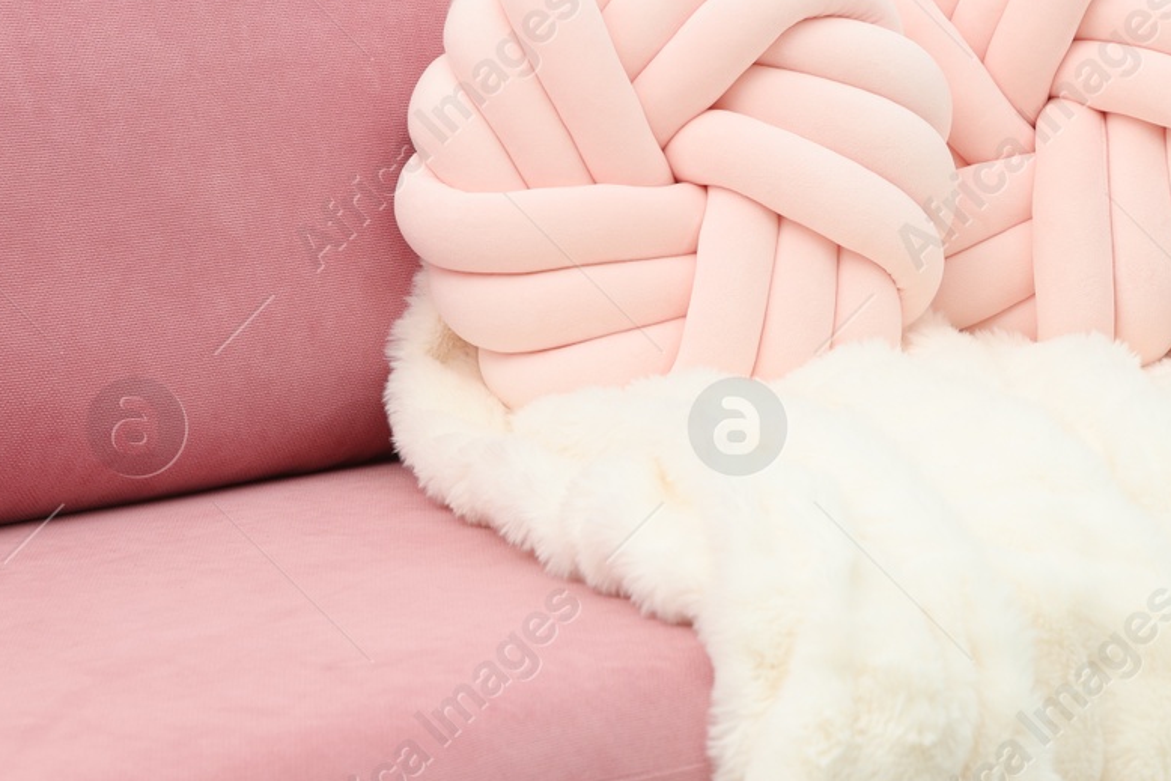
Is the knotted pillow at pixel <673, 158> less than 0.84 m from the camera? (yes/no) No
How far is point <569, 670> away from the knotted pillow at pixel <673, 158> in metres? 0.41
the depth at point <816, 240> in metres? 1.90
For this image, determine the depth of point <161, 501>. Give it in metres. 1.91
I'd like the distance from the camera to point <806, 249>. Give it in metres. 1.89
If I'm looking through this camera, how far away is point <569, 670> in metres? 1.59
